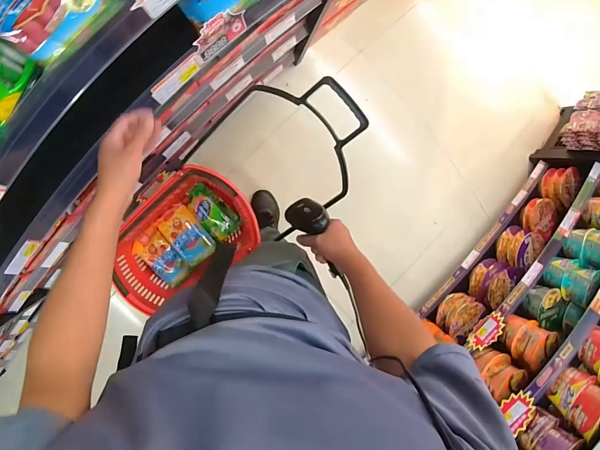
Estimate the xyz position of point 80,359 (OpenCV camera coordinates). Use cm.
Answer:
(-23.2, 14.7, 30.6)

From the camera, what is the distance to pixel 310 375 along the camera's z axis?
287mm

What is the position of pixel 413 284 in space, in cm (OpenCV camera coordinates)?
(46.7, 23.2, 136.4)

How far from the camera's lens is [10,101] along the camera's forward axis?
236 mm

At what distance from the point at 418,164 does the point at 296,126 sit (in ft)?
1.97

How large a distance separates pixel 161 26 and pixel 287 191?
2.898 ft

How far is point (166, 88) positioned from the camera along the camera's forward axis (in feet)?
1.68

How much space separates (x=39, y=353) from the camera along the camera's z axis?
276 mm

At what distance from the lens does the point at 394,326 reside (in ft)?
1.45

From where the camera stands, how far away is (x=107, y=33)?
0.860ft

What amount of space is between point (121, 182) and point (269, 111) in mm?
943

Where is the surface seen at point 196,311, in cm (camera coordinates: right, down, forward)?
(-11.5, 9.8, 37.5)

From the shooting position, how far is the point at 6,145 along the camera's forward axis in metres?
0.26

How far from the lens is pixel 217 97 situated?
0.87 m

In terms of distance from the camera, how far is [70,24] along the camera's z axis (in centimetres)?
22.2

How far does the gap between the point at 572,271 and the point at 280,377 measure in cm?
112.9

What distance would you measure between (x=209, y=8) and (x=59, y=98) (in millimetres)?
287
